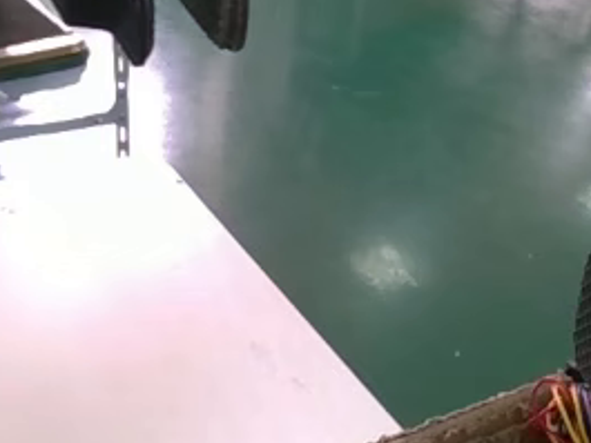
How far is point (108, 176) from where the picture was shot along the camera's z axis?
3.717 ft

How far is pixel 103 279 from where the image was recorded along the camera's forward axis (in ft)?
3.191

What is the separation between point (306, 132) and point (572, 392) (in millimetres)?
2182

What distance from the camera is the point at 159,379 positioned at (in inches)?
34.03

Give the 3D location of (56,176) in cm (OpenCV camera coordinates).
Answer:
(-28.3, -5.2, 112.3)

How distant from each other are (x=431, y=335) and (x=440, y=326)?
32mm

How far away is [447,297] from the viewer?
2073mm

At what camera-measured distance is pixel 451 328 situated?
199.2cm

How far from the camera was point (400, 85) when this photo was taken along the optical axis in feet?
9.456

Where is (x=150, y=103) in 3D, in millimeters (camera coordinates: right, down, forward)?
(-411, -330, 2694)

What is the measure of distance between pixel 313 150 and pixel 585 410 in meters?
2.112

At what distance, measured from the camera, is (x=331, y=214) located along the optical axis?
229.8cm

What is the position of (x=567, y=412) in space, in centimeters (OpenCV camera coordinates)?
(12.1, 8.7, 45.5)

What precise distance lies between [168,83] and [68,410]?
2.072 metres

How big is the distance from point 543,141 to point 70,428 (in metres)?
2.089

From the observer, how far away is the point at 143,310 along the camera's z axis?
940 mm

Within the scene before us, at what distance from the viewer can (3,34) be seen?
6.158ft
